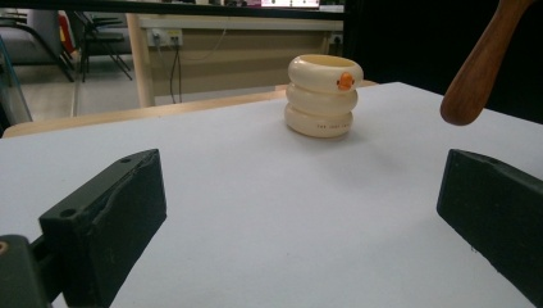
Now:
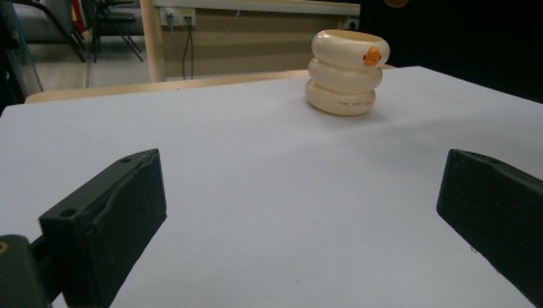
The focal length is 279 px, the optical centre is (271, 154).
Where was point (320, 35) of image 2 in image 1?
[296, 60]
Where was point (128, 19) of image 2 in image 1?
[117, 39]
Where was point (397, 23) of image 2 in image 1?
[379, 38]
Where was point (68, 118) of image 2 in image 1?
[46, 152]
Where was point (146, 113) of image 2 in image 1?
[126, 143]
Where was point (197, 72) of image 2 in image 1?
[185, 90]
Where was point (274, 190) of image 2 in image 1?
[250, 221]
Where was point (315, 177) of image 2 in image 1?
[291, 205]
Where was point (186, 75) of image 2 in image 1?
[174, 93]
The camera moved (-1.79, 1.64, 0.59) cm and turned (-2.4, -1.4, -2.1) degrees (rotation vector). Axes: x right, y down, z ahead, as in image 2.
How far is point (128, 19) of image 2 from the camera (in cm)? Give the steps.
In image 1: (117, 39)
Lens distortion: small
Without the rotation = (117, 39) rotated by (2.4, 1.4, 2.1) degrees = (128, 21)
Disparity in y = 21 - 19 = 2 px, too small to triangulate
Depth ≈ 288.3 cm
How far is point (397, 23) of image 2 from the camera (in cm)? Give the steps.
In image 1: (379, 38)
Lens distortion: small
Without the rotation = (379, 38) rotated by (2.4, 1.4, 2.1) degrees = (394, 27)
Disparity in y = 27 - 23 = 4 px, too small to triangulate
Depth ≈ 125.2 cm
